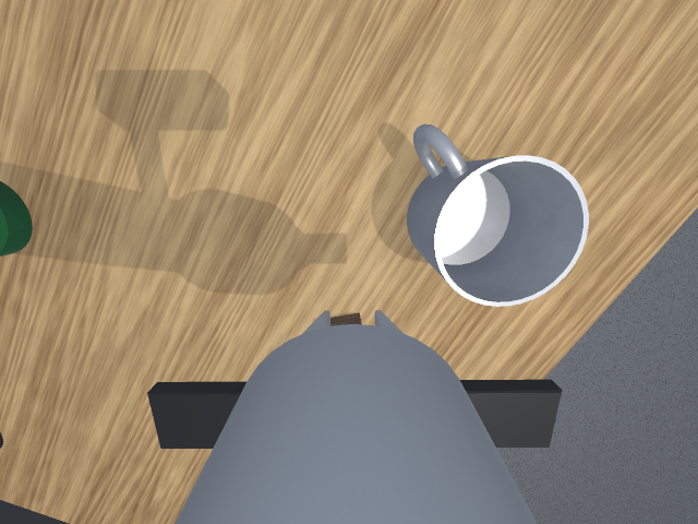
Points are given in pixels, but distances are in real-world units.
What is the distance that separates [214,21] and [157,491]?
1.558 ft

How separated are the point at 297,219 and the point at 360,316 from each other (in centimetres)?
10.7

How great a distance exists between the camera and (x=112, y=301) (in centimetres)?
27.2

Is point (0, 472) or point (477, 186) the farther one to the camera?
point (0, 472)

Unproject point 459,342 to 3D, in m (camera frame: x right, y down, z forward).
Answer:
(0.108, 0.078, 0.286)

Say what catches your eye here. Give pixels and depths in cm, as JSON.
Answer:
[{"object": "mug", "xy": [495, 222], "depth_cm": 24.9}]

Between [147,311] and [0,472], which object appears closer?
[147,311]

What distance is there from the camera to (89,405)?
0.304 meters

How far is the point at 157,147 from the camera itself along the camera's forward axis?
0.234 meters

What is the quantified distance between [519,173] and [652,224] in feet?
0.528

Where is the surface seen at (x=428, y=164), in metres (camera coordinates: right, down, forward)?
(0.058, -0.072, 0.216)

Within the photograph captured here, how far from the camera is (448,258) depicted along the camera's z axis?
25.8 cm

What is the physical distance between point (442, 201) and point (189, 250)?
0.216 metres

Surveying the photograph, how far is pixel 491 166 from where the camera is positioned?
0.525ft

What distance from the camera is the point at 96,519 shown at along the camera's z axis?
35.1cm

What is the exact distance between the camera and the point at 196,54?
216mm

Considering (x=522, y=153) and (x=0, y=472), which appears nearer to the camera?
(x=522, y=153)

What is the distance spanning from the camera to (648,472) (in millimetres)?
1293
